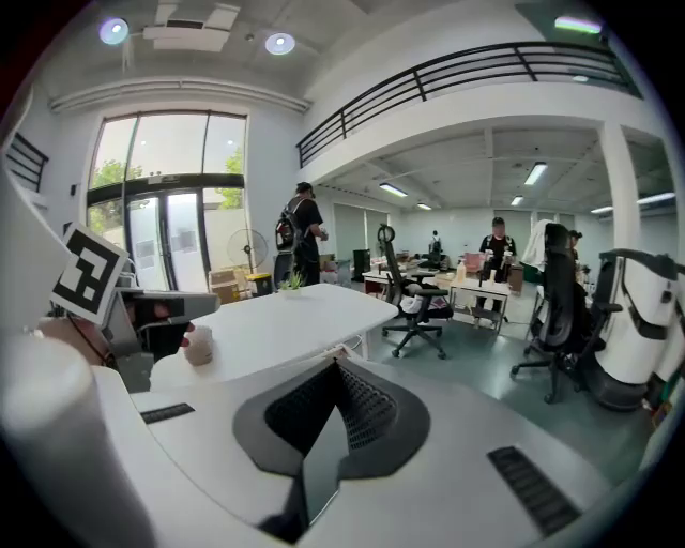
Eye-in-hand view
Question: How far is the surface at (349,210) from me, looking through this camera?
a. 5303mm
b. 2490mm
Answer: a

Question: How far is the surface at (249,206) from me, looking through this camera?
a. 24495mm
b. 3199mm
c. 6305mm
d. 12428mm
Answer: b

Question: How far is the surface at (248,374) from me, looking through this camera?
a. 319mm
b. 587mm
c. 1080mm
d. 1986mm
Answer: a

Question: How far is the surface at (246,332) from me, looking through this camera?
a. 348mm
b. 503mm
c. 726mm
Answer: b

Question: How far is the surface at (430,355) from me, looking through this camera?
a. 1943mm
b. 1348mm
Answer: b

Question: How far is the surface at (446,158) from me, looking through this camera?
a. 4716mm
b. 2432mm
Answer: b

